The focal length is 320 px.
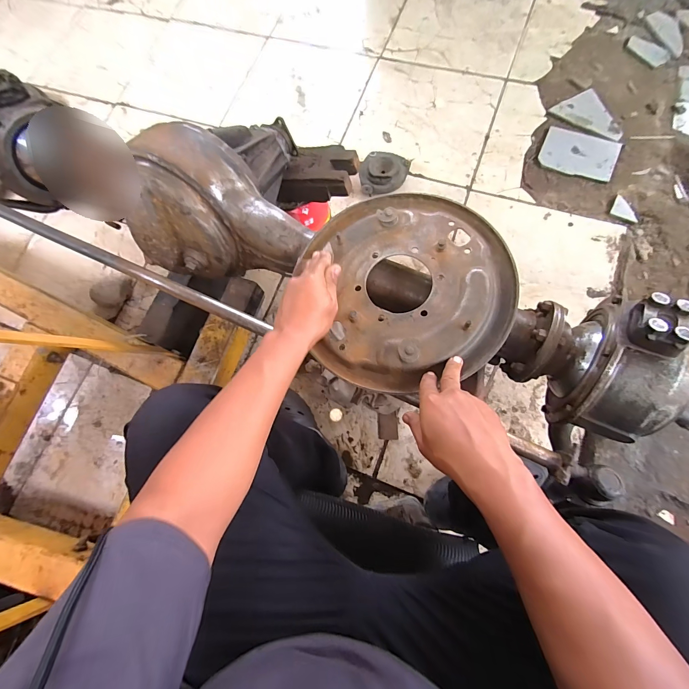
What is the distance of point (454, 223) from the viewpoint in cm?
46.1

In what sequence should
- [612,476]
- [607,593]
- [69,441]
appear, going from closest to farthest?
[607,593]
[612,476]
[69,441]

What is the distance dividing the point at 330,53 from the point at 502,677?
1.42m

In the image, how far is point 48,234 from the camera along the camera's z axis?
523 mm

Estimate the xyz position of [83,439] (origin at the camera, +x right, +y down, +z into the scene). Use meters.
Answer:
(-0.643, 0.235, 0.788)

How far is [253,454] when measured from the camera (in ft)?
1.04

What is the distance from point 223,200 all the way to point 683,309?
1.991 feet

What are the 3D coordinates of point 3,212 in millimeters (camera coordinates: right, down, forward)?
(-581, -224, 546)

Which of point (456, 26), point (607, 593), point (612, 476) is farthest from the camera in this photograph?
point (456, 26)

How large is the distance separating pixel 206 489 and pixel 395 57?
1255 mm

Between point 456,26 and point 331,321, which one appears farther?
point 456,26

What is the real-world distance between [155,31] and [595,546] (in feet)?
5.51

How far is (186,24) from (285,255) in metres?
1.16

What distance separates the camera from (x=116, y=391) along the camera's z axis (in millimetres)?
808

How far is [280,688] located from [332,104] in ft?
4.00

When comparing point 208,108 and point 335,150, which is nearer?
point 335,150

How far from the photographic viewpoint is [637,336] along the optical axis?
14.30 inches

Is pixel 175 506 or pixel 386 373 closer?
pixel 175 506

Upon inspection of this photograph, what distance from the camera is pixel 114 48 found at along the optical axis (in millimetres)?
1052

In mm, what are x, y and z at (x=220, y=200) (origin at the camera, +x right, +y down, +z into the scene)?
(-188, -218, 484)

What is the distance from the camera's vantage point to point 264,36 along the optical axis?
103.7cm

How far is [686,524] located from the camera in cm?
60.2

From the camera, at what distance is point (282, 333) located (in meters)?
0.37
